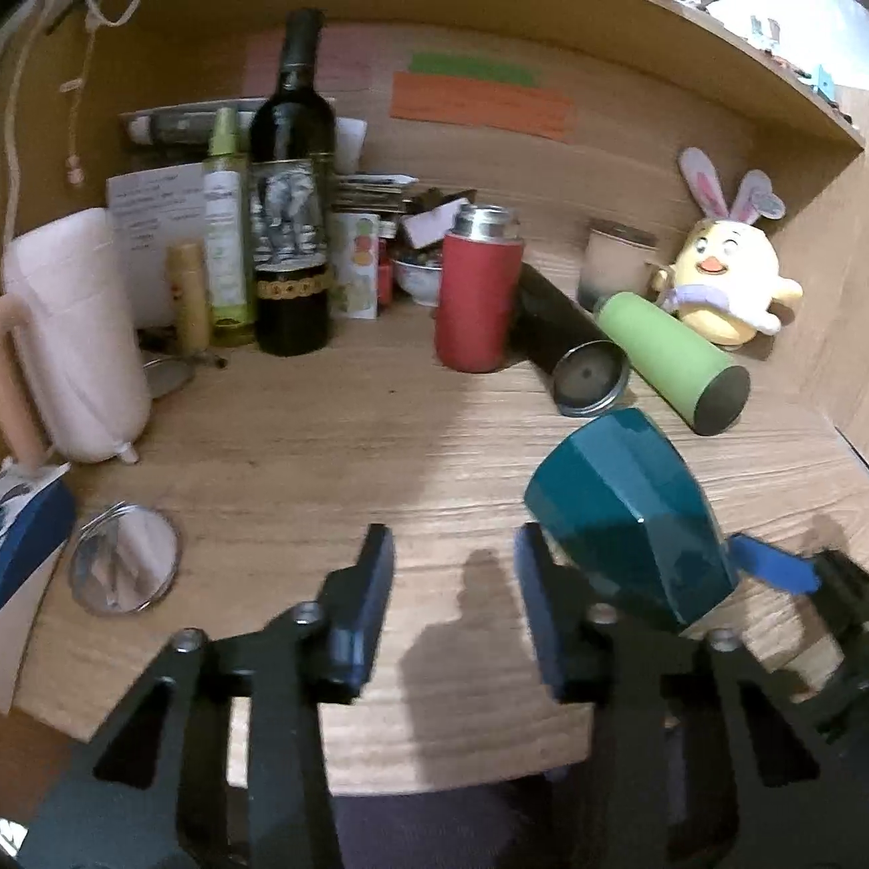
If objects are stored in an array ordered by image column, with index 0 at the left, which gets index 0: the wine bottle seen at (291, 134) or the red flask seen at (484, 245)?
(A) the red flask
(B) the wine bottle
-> B
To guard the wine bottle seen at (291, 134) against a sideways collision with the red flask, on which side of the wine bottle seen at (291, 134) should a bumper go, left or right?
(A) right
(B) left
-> A
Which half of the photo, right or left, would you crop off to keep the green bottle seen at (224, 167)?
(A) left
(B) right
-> B
